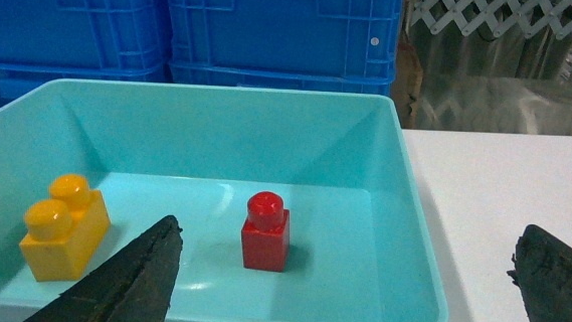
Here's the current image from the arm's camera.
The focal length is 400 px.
lateral correction for the blue box at (420, 294): right
the yellow brick at (62, 225) approach depth from the gripper tips: 12.8 cm
the yellow brick at (62, 225) L-R distance from jaws: 18.1 cm left
the blue box at (420, 294) along-axis distance ahead of gripper: 5.4 cm
the blue box at (420, 294) height off gripper centerline, wrist view: 8.9 cm down
